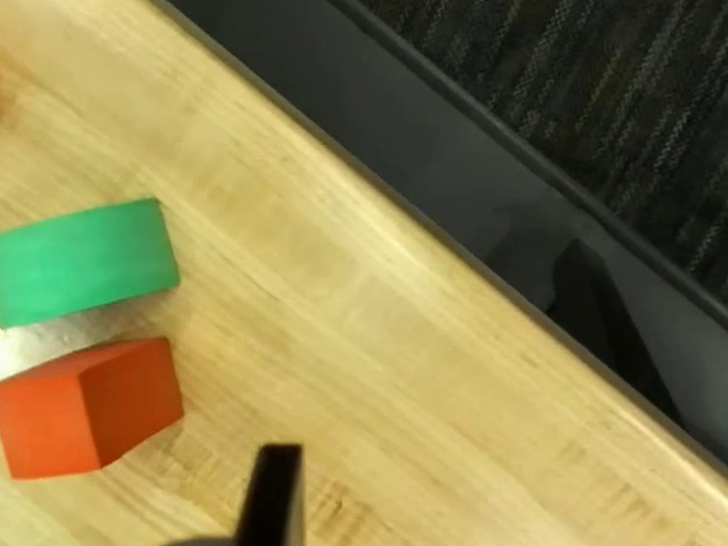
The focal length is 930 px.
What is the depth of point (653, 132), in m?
1.30
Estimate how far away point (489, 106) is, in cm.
133.3
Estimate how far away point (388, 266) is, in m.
0.37
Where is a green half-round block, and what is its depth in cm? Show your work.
Pixel: (79, 260)
Edge pixels: (64, 215), (88, 307)
Size in pixels = sqrt((88 - 64)^2 + (307 - 215)^2) = 95 px
Physical size: about 3.6 cm
Distance from the camera = focal length * physical size / size in pixels = 930 * 3.6 / 95 = 35.2 cm
